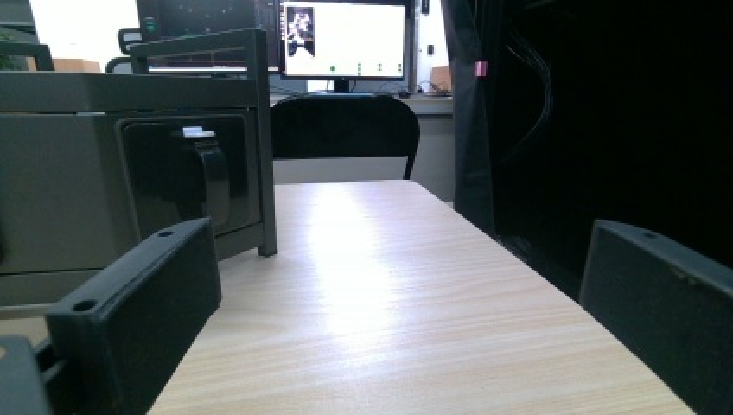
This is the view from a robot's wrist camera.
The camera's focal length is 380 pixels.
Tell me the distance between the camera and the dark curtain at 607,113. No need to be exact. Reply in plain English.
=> Measured from the camera, the dark curtain at 607,113 is 113cm away.
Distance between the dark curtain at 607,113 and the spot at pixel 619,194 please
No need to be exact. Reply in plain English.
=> The actual distance between the dark curtain at 607,113 and the spot at pixel 619,194 is close to 25cm.
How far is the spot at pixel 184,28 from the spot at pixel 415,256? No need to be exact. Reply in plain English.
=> The spot at pixel 184,28 and the spot at pixel 415,256 are 189cm apart.
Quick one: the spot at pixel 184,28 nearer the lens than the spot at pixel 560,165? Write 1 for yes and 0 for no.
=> 0
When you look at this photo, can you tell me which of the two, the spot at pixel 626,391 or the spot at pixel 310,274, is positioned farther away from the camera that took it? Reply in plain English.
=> Between the spot at pixel 626,391 and the spot at pixel 310,274, the greater distance from the camera belongs to the spot at pixel 310,274.
